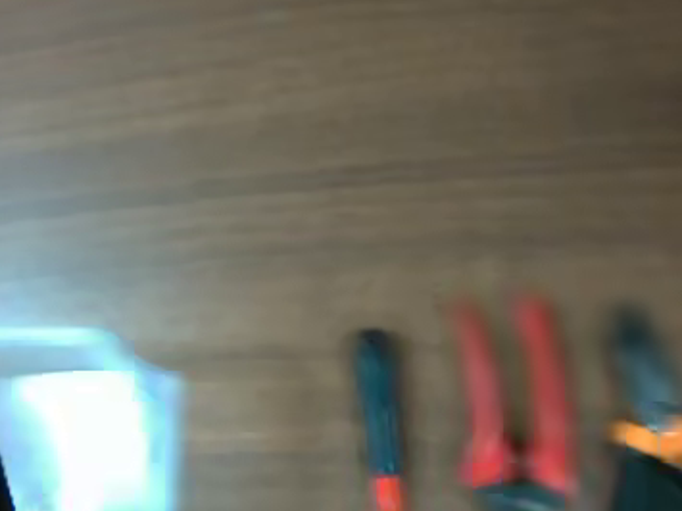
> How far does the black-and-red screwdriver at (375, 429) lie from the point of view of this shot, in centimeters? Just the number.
32.9
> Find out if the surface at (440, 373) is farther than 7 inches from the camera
yep
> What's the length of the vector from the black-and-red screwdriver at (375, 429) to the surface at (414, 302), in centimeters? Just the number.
7.3
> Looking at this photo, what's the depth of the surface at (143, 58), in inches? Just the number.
16.8
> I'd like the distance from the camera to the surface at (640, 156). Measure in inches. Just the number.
14.1
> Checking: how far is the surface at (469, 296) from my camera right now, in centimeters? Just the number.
35.1
